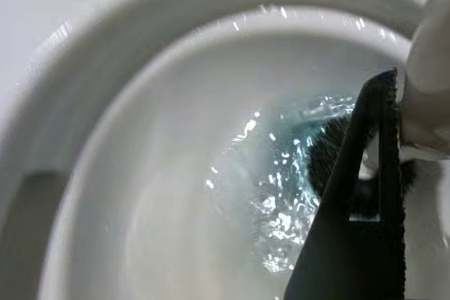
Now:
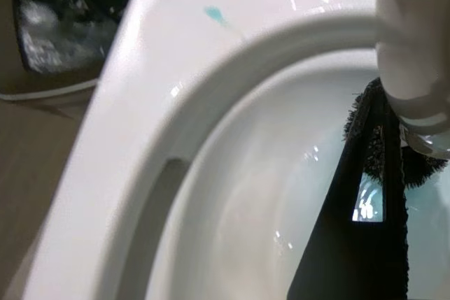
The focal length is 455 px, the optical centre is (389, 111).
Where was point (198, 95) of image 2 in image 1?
[50, 88]
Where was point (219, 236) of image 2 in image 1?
[127, 256]
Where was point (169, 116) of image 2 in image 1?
[11, 119]
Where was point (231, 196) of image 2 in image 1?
[136, 206]
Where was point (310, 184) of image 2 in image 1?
[234, 178]
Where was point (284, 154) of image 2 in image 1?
[195, 149]
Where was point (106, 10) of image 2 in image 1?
out of view
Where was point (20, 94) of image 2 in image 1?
out of view
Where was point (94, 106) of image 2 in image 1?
out of view
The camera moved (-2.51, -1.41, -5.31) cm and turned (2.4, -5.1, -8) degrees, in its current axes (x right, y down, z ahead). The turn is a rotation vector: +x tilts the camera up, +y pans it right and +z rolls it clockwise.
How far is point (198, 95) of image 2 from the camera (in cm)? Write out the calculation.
In image 1: (50, 88)
Lens distortion: too large to triangulate
Estimated depth ≈ 30.3 cm
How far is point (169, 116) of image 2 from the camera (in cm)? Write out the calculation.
In image 1: (11, 119)
Lens distortion: too large to triangulate
Estimated depth ≈ 29.2 cm
